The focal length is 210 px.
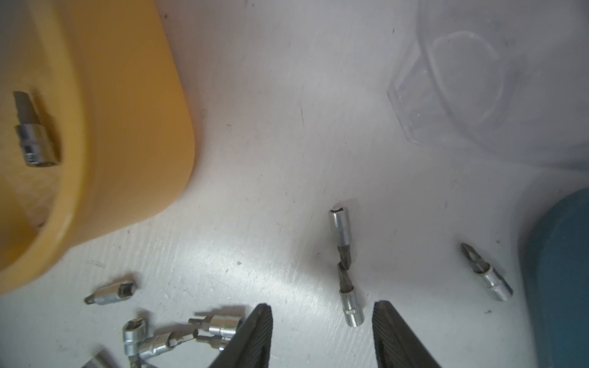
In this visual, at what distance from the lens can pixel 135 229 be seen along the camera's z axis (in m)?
0.125

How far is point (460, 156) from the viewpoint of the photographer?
11.5 cm

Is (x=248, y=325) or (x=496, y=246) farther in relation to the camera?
(x=496, y=246)

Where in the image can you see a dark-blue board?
(557, 271)

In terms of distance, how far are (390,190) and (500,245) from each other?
0.229 ft

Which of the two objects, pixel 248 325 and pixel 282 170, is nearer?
pixel 248 325

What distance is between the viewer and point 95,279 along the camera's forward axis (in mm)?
130

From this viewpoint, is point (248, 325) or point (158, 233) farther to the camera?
point (158, 233)

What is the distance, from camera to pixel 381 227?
0.395 ft

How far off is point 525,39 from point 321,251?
150 mm

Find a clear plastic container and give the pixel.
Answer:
(477,95)

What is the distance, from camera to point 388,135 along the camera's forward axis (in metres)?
0.116

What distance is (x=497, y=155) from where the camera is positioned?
114mm

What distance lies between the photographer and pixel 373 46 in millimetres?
111

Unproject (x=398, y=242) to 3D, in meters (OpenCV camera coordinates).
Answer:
(0.057, 0.029, 0.121)

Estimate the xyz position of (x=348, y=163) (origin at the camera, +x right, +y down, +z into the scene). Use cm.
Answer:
(2.7, -1.4, 11.8)

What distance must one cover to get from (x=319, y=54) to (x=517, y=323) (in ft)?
0.610

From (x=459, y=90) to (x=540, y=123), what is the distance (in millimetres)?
47

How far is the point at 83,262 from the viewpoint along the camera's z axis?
0.129 m
